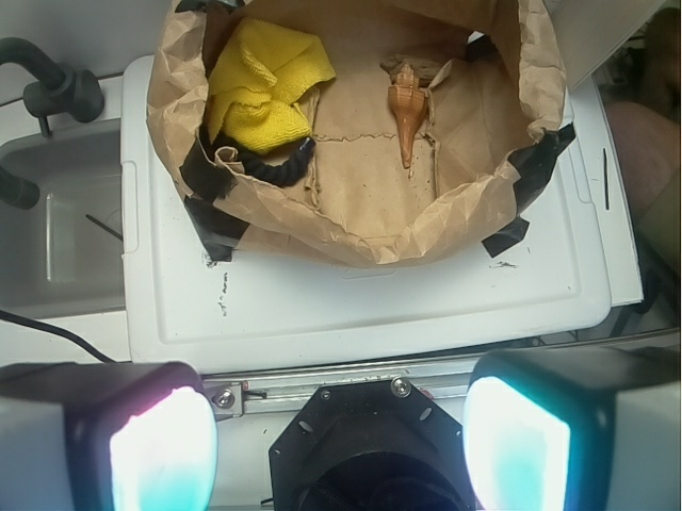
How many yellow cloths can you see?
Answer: There is one yellow cloth.
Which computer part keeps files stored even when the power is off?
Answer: The storage drive
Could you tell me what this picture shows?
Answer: An open brown paper bag with a yellow cloth, a black twisted item and an orange-brown spiral shell inside sits on a white lid beside a grey sink, with a gripper in the foreground.
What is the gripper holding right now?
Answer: Nothing
Give me the depth of the yellow cloth near (262, 79).
Answer: roughly 10.3 inches
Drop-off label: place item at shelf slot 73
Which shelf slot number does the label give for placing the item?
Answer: The label gives shelf slot 73.
